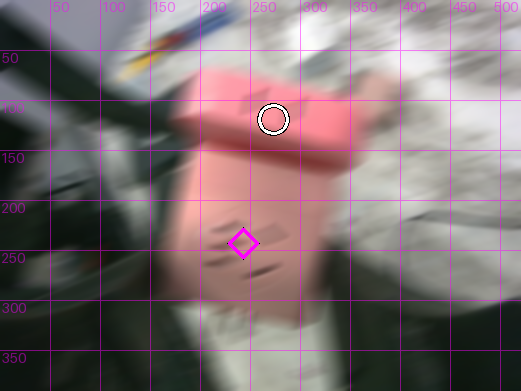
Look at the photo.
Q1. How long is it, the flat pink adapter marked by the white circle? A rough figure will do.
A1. The span of the flat pink adapter marked by the white circle along its longest direction is 6 cm.

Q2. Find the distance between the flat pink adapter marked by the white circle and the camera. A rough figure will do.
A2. The flat pink adapter marked by the white circle sits 10 cm from the camera.

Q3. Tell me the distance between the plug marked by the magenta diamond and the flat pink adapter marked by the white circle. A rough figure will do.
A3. The distance separating the plug marked by the magenta diamond and the flat pink adapter marked by the white circle is roughly 5 cm.

